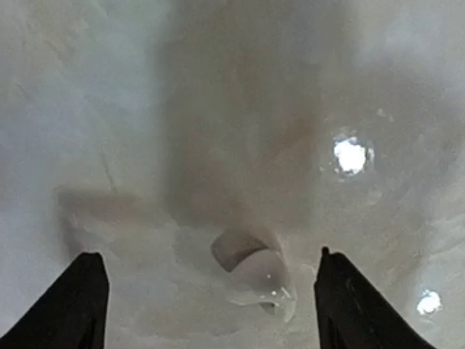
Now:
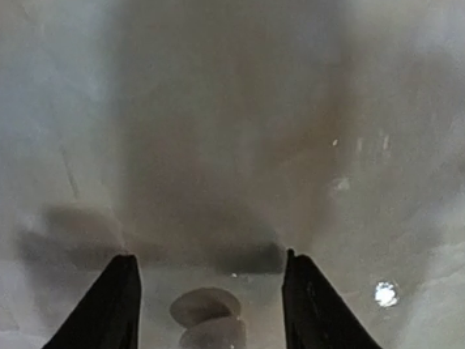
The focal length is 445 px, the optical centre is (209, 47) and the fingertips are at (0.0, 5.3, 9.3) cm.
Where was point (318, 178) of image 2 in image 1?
[316, 161]
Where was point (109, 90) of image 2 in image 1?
[137, 101]
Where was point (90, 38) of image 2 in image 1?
[118, 59]
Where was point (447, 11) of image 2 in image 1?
[409, 13]
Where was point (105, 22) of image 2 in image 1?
[129, 46]
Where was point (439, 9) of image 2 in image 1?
[401, 12]
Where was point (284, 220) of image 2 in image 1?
[292, 199]
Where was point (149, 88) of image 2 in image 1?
[168, 95]
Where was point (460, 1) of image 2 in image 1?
[419, 4]
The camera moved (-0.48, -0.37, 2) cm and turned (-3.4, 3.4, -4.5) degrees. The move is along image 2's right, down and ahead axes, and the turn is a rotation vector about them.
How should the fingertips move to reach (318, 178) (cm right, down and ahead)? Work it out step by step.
Match in image 1: (316, 161)
Lens distortion: small
Without the rotation = (316, 161) rotated by (3.4, -3.4, 4.5) degrees = (279, 139)
Disparity in x = 279 - 318 = -39 px
Pixels from centre = 279 - 209 = 70 px
Depth = (focal length * move right - pixels from centre * move ahead) / disparity = (445 * (-0.48) - 70 * 2) / (-39) = (-213.6 - 140) / (-39) = -353.6 / (-39) = 9.1 cm
Right of the camera = (x - centre x) * depth / focal length = (318 - 209) * 9.1 / 445 = 2.2 cm
Down from the camera = (y - centre y) * depth / focal length = (178 - 47) * 9.1 / 445 = 2.7 cm
From the fingertips = (right, down, depth) - fingertips = (2.2, 2.7, 9.1) - (0.0, 5.3, 9.3) = (2.2, -2.6, -0.2) cm
Between the fingers? no
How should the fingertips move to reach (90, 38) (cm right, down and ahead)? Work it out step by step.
Match in image 1: (118, 59)
Lens distortion: small
Without the rotation = (118, 59) rotated by (3.4, -3.4, 4.5) degrees = (90, 24)
Disparity in y = 24 - 38 = -14 px
Pixels from centre = 24 - 47 = -23 px
Depth = (focal length * move down - pixels from centre * move ahead) / disparity = (445 * (-0.37) - (-23) * 2) / (-14) = (-164.65 - (-46)) / (-14) = -118.65 / (-14) = 8.5 cm
Right of the camera = (x - centre x) * depth / focal length = (90 - 209) * 8.5 / 445 = -2.3 cm
Down from the camera = (y - centre y) * depth / focal length = (38 - 47) * 8.5 / 445 = -0.2 cm
From the fingertips = (right, down, depth) - fingertips = (-2.3, -0.2, 8.5) - (0.0, 5.3, 9.3) = (-2.3, -5.5, -0.8) cm
Between the fingers? no
